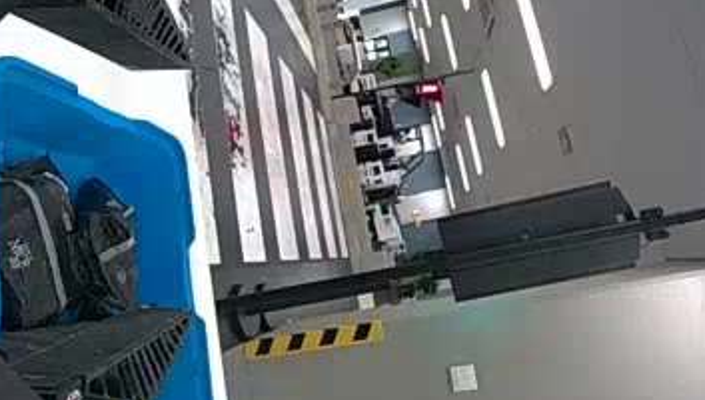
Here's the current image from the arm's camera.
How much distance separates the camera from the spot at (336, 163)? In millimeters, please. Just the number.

7419

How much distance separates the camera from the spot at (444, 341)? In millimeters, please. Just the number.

2326

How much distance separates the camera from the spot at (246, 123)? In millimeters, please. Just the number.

3255

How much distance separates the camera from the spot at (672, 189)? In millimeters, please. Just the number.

2779

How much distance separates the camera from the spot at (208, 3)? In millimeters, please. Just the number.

2916

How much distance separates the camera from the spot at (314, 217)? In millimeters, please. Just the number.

4953

